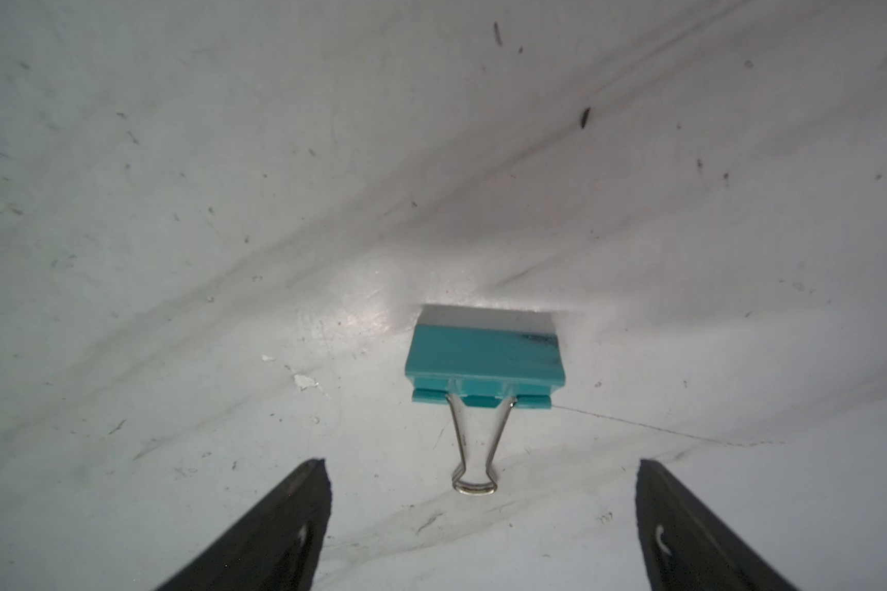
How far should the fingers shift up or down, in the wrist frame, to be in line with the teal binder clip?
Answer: 1.5cm up in the wrist view.
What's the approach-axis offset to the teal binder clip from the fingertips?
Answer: 2.6cm from the fingertips.
